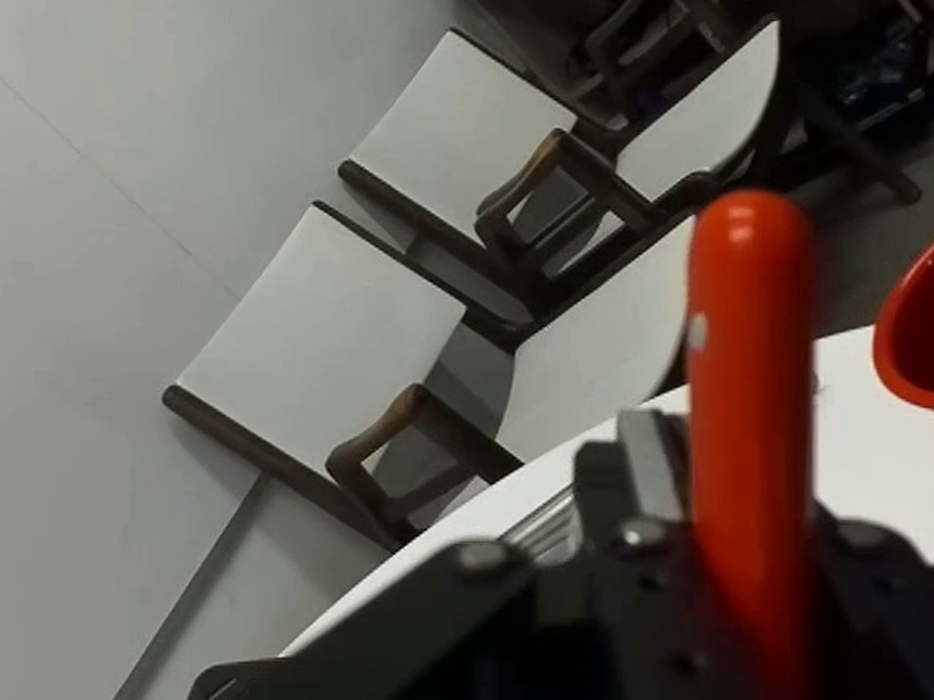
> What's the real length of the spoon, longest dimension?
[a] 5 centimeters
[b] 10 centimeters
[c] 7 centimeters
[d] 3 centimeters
[a]
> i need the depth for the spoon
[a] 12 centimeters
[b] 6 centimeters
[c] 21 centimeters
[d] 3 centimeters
[a]
